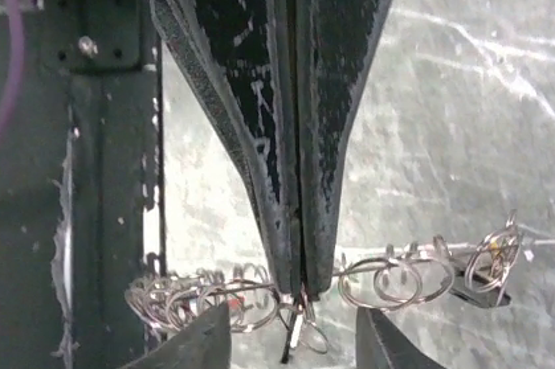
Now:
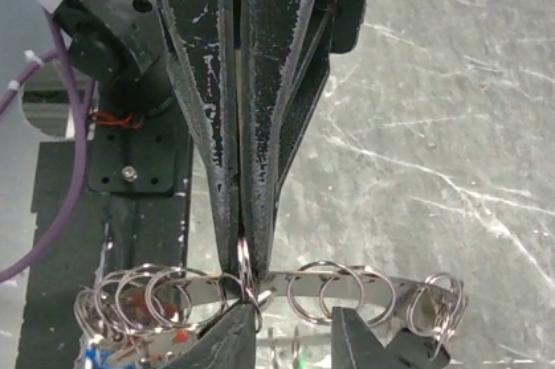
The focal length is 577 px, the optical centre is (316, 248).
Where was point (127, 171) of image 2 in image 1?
[84, 42]
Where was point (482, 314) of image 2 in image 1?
[500, 190]
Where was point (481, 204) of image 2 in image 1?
[502, 59]
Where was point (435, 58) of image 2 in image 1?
out of view
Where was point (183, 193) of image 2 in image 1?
[153, 66]
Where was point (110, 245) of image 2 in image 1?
[76, 132]
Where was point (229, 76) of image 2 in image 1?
moved
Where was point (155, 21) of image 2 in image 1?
out of view
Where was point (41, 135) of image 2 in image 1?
out of view
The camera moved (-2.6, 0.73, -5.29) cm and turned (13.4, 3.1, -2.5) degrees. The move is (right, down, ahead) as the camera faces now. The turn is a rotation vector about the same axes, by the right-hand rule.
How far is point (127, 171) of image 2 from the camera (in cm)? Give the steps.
In image 1: (84, 42)
Lens distortion: small
Corrected for the turn = (84, 42) rotated by (-13.4, -3.1, 2.5) degrees = (67, 172)
Disparity in x = 67 - 127 = -60 px
Pixels from centre = 67 - 316 = -249 px
Depth = (focal length × move right - pixels from centre × move ahead) / disparity = (577 × (-2.6) - (-249) × (-5.29)) / (-60) = (-1500.2 - 1317.21) / (-60) = -2817.41 / (-60) = 47.0 cm
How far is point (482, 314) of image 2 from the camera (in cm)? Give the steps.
In image 1: (500, 190)
Lens distortion: small
Corrected for the turn = (500, 190) rotated by (-13.4, -3.1, 2.5) degrees = (466, 333)
Disparity in y = 333 - 314 = 19 px
Pixels from centre = 333 - 248 = 85 px
Depth = (focal length × move down - pixels from centre × move ahead) / disparity = (577 × 0.73 - 85 × (-5.29)) / 19 = (421.21 - (-449.65)) / 19 = 870.86 / 19 = 45.8 cm
